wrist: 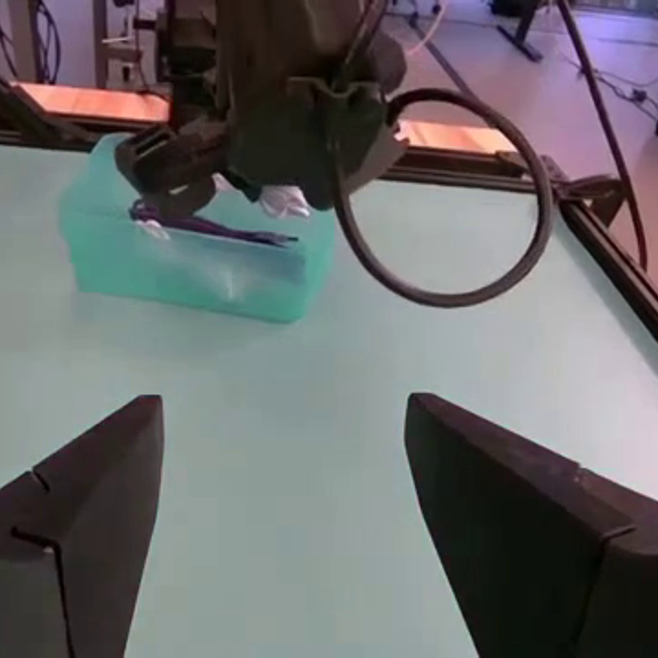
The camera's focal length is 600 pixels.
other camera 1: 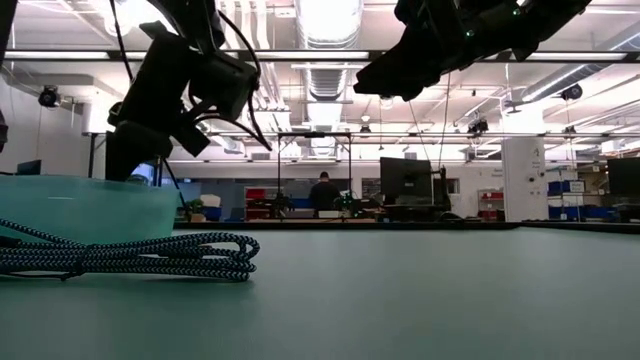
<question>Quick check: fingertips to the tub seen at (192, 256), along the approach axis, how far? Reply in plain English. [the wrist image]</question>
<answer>The tub seen at (192, 256) is 27.5 cm ahead.</answer>
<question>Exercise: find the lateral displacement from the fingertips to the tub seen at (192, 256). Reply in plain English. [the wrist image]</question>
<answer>Close to 4.4 cm to the left.</answer>
